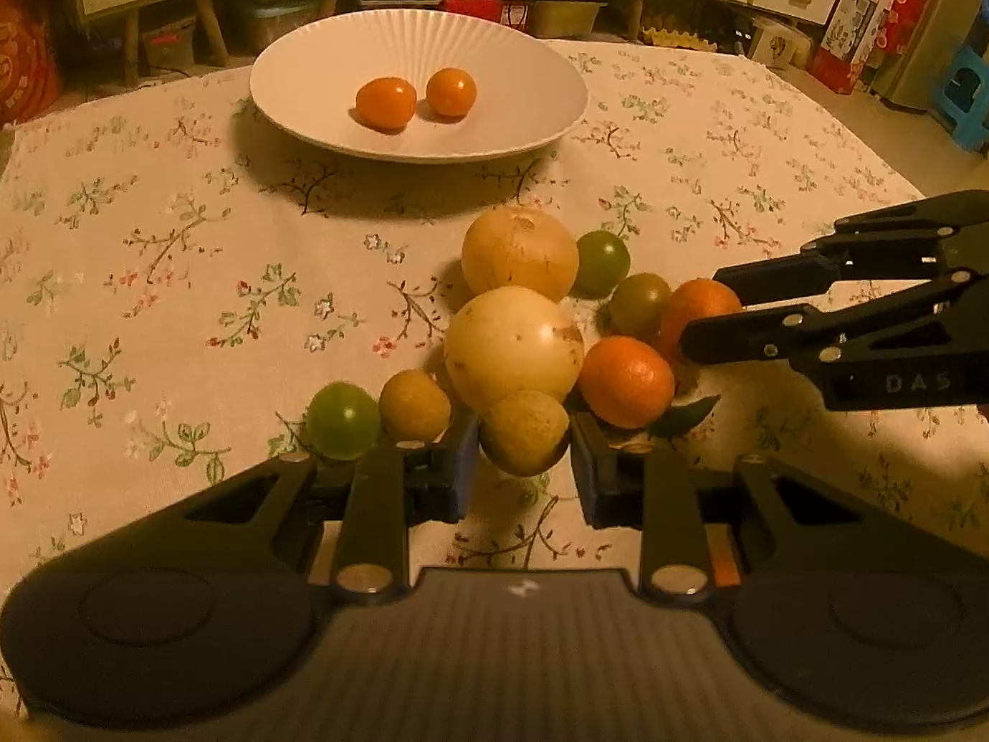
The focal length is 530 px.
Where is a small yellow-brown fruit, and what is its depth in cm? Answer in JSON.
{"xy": [524, 431], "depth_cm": 15.1}
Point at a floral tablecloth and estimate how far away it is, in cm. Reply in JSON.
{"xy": [146, 254], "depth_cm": 21.4}
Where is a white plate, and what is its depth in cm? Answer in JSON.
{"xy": [289, 97], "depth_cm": 27.9}
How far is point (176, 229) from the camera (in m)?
0.229
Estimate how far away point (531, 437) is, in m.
0.150
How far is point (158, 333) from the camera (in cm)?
19.1
